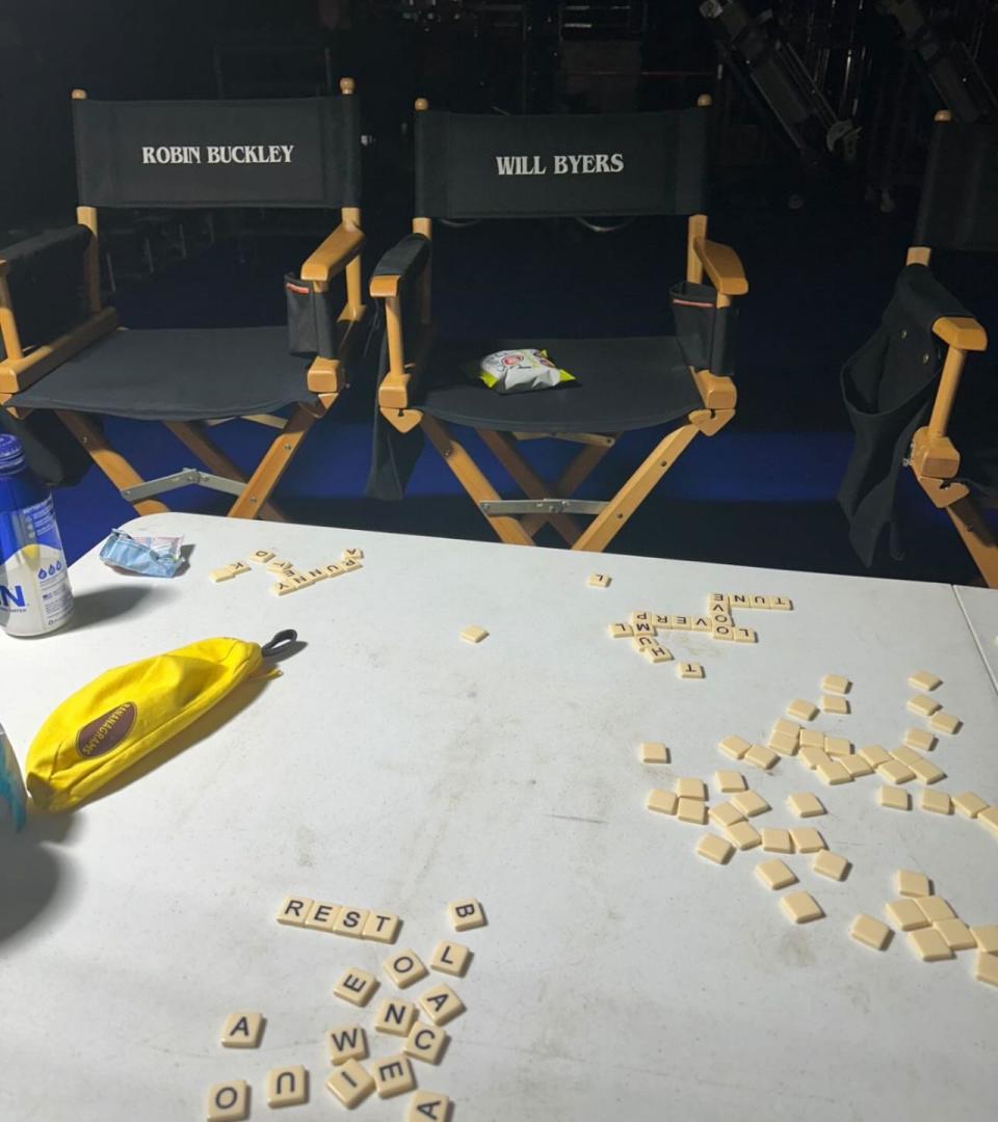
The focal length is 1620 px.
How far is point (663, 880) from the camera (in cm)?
160.2
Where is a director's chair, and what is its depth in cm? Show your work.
Pixel: (598, 366)
Edge pixels: (520, 544), (584, 116)
Size in pixels = √((584 − 520)² + (544 − 116)²) = 433 px
Physical size ≈ 71.2 cm
Depth = focal length × physical size / size in pixels = 1620 × 71.2 / 433 = 266.4 cm
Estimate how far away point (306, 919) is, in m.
1.569
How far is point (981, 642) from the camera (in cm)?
186.4
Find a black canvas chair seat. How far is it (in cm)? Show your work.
Pixel: (177, 376)
Edge pixels: (10, 401), (307, 367)
Size in pixels = √((307 − 10)² + (401 − 367)²) = 299 px
Physical size ≈ 47.6 cm
Depth = focal length × physical size / size in pixels = 1620 × 47.6 / 299 = 257.9 cm
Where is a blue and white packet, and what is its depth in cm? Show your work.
Pixel: (142, 555)
Edge pixels: (101, 549), (183, 559)
Size in pixels = √((183 − 101)² + (559 − 549)²) = 83 px
Physical size ≈ 10.1 cm
Depth = focal length × physical size / size in pixels = 1620 × 10.1 / 83 = 197.1 cm
